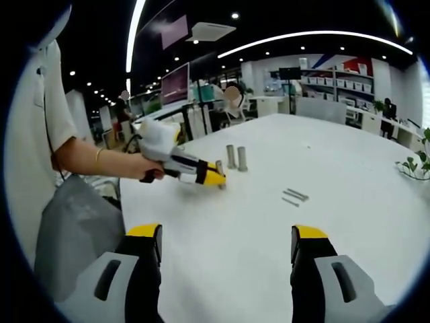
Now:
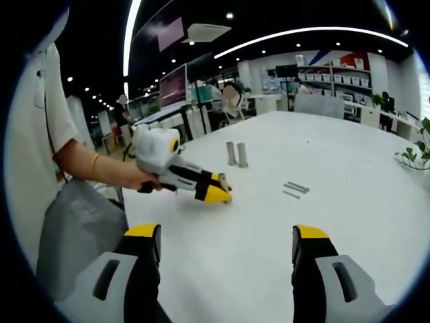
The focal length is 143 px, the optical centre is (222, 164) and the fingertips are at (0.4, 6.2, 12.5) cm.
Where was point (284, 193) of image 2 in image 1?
[283, 200]
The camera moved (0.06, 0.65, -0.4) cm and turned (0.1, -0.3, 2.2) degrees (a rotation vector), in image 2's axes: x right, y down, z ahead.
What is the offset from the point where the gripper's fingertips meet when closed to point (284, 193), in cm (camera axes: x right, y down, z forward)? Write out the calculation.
Match in image 1: (283, 200)
Lens distortion: small
Without the rotation = (283, 200) rotated by (-0.1, 0.3, -2.2) degrees = (285, 198)
Disparity in y = 198 - 193 = 5 px, too small to triangulate
Depth by eye ≈ 26.0 cm
Right of the camera ≈ 12.4 cm
Down from the camera ≈ 5.8 cm
Offset = (right, down, depth) - fingertips = (12.4, 5.8, 26.0) - (0.4, 6.2, 12.5) = (12.0, -0.4, 13.5) cm
Would the fingertips close on that exact spot? no
